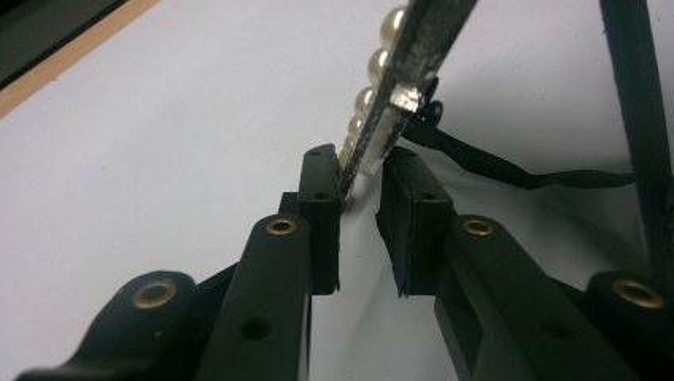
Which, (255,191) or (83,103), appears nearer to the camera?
(255,191)

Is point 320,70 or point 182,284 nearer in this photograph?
point 182,284

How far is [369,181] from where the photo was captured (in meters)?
0.158

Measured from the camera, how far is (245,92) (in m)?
0.215

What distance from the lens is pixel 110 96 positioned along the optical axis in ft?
0.793

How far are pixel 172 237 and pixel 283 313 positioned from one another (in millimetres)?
127

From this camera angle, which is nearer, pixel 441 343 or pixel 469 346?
pixel 469 346

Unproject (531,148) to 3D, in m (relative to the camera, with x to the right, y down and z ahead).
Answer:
(0.087, -0.019, 0.153)

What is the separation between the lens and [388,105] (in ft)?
0.240

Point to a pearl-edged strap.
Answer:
[398, 88]

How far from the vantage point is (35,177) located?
0.205m

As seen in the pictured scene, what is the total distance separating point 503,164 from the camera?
0.151m

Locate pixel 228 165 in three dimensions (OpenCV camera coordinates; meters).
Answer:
(-0.057, -0.013, 0.181)

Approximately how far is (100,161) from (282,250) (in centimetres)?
18.7

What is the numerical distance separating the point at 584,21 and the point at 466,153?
0.397 ft

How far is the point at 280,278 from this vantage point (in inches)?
2.43

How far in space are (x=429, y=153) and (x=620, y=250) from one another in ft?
0.263

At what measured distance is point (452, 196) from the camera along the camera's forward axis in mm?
147
